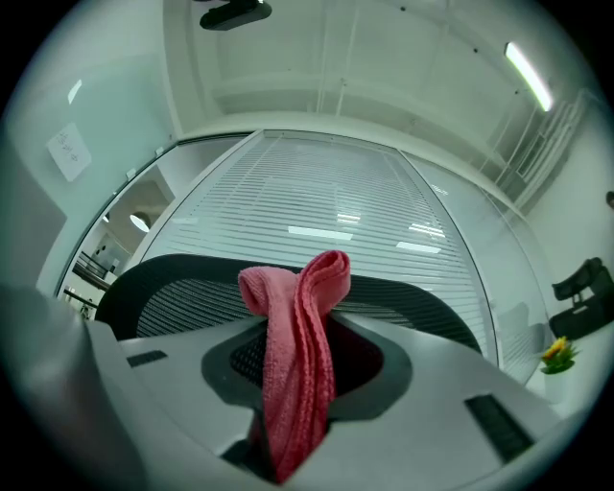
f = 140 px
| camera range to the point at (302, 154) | 30.3 inches |
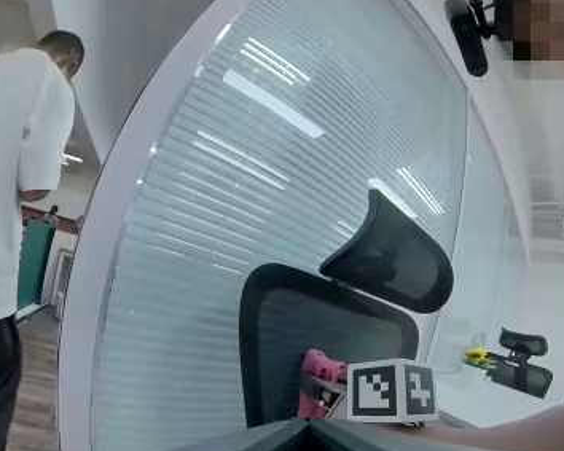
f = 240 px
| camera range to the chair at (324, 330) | 16.4 inches |
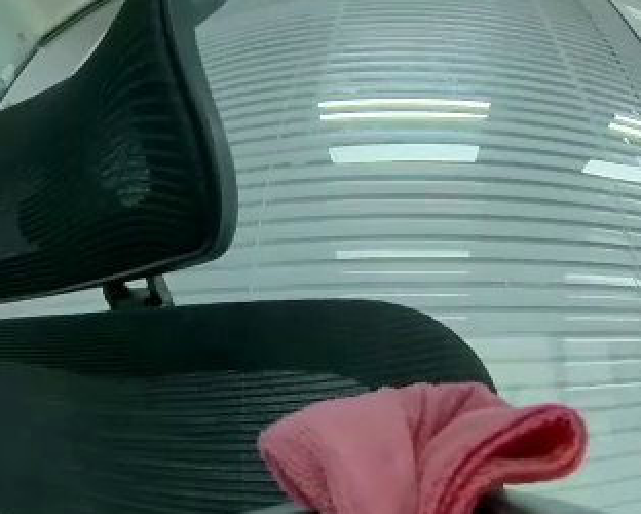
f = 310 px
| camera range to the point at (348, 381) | 5.6 inches |
